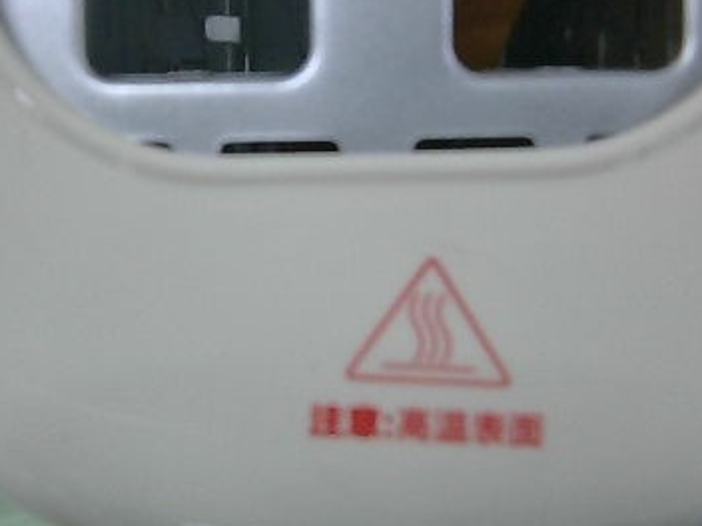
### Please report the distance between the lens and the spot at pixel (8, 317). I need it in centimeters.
Maybe 10.2 centimeters.

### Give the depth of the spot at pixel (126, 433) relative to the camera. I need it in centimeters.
10.2 centimeters from the camera.

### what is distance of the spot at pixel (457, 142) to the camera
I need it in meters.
0.106 meters, roughly.

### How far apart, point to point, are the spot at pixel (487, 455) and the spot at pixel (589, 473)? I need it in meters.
Roughly 0.012 meters.

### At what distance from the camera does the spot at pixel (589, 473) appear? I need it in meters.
Depth: 0.103 meters.

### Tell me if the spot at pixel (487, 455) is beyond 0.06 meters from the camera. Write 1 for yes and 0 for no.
1

